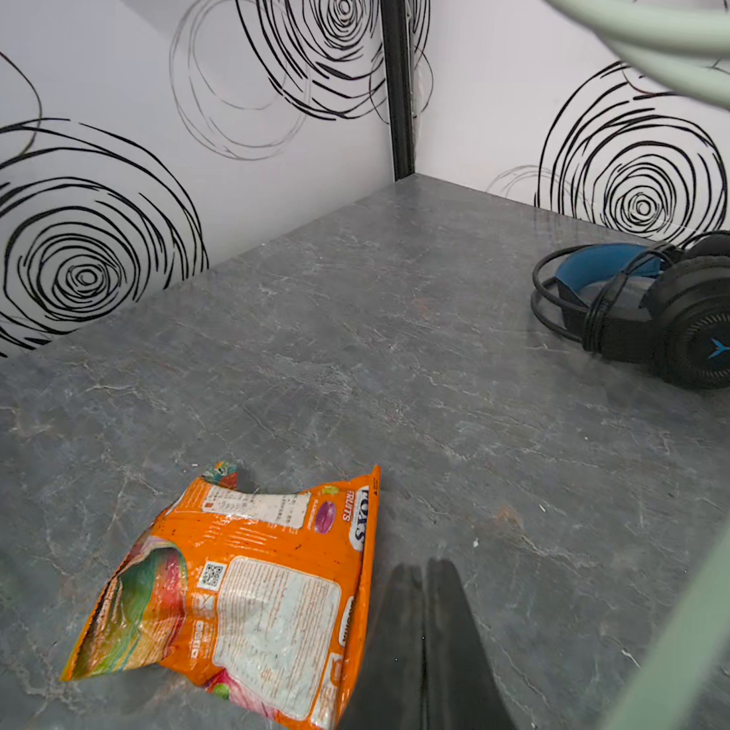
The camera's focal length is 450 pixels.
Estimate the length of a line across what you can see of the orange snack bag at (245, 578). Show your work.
Actual span ≈ 13.6 cm
Endpoints: (129, 554), (367, 605)
Apparent span = √((367 - 129)² + (605 - 554)²) = 243 px
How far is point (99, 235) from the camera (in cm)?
53.9
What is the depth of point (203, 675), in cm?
23.1
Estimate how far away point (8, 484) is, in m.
0.341
